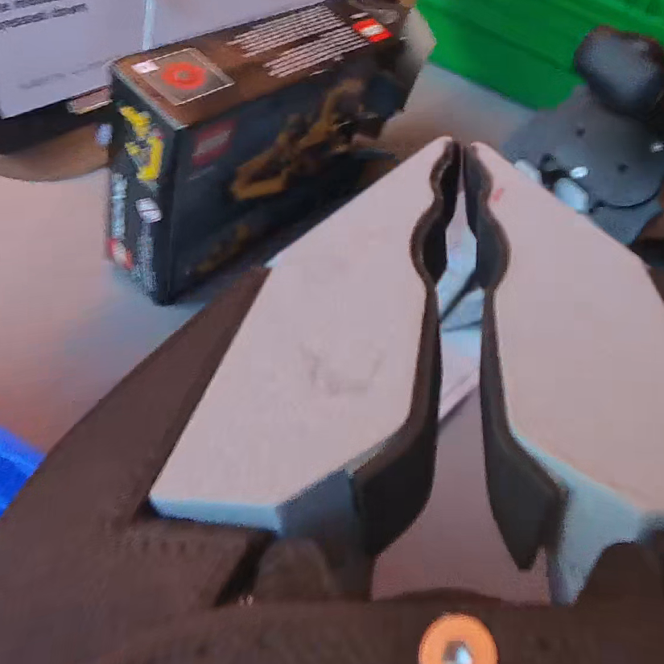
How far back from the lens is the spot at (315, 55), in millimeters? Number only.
292

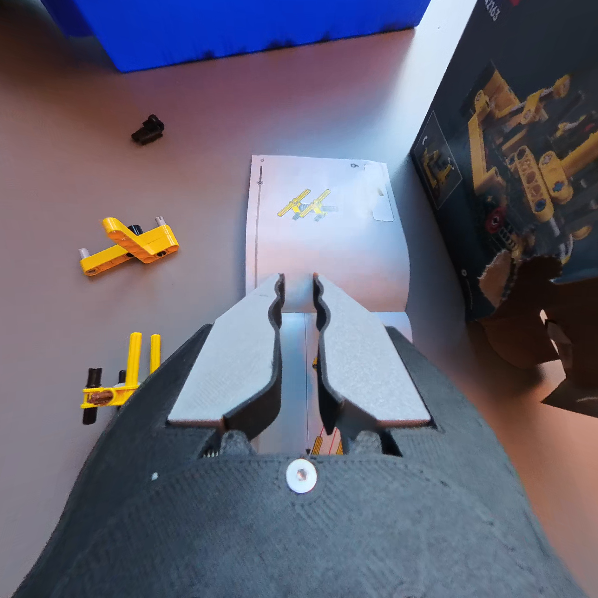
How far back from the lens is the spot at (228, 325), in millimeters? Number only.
95

